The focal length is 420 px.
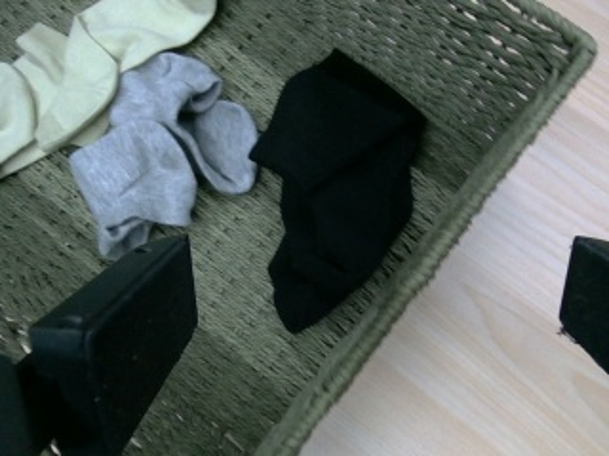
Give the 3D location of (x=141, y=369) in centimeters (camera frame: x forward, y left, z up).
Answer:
(7.4, 2.8, -2.5)

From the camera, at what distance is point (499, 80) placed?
0.205 m

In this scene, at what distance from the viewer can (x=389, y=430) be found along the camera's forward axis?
0.252 meters

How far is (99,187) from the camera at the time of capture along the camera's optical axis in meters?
0.269

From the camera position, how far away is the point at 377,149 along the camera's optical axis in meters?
0.248

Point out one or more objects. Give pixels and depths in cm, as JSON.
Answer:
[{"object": "grey sock", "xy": [162, 154], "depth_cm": 26.6}, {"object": "black sock", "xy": [345, 181], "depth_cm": 24.0}, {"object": "cream sock", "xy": [61, 78], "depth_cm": 29.8}]

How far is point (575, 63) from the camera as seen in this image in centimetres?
15.4

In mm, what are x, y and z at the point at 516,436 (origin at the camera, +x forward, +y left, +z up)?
(241, -130, -128)

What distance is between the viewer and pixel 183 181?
0.265m

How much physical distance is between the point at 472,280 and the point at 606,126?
0.143 m

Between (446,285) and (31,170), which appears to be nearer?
(446,285)

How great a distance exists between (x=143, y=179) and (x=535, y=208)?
0.254 metres

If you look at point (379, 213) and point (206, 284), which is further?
point (206, 284)

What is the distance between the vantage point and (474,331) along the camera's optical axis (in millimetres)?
254

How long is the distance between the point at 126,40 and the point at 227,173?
0.120 metres

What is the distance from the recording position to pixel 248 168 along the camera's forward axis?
0.276 m

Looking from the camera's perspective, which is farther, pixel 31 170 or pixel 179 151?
pixel 31 170

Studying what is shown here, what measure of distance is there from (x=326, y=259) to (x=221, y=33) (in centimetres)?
18.6
